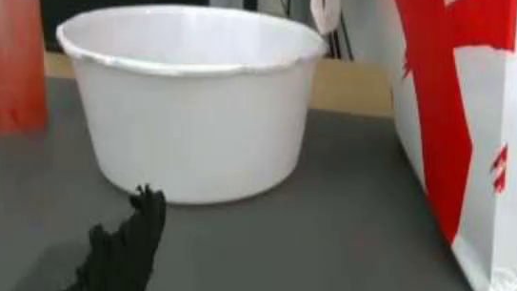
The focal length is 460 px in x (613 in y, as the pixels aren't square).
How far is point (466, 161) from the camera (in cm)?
30.7
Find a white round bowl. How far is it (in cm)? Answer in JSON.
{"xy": [195, 94], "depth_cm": 34.0}
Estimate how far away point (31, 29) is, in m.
0.452
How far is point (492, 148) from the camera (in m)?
0.287
